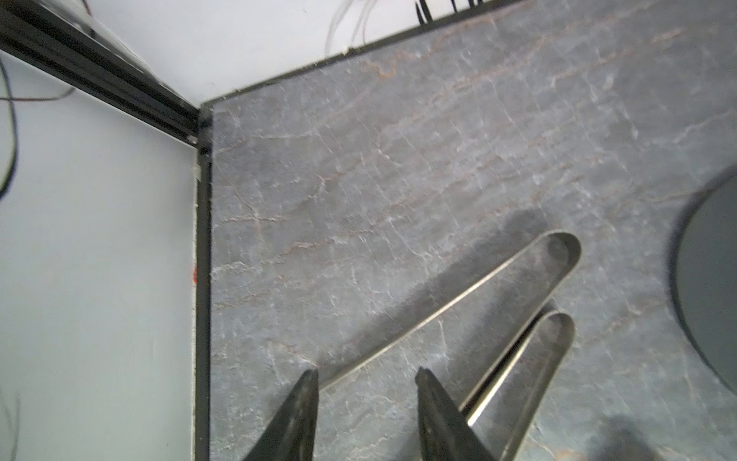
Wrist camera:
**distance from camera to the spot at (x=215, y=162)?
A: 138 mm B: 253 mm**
B

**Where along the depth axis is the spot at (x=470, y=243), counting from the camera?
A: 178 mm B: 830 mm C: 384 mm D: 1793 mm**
A

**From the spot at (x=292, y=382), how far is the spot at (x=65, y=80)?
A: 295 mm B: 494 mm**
A

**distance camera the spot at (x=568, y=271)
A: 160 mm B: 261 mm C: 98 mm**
A

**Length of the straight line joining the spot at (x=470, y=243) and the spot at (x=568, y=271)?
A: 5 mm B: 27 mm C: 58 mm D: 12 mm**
C

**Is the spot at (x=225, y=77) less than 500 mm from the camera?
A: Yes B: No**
A

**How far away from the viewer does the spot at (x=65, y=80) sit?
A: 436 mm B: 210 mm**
B

